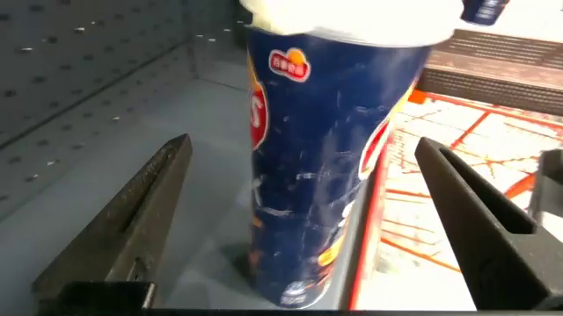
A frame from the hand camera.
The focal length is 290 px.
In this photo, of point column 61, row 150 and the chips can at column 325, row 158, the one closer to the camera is the chips can at column 325, row 158.
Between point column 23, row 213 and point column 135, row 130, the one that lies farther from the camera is point column 135, row 130.
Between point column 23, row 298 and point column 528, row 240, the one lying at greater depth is point column 23, row 298.
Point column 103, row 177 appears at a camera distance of 0.260m.
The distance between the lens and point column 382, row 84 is 0.088m.
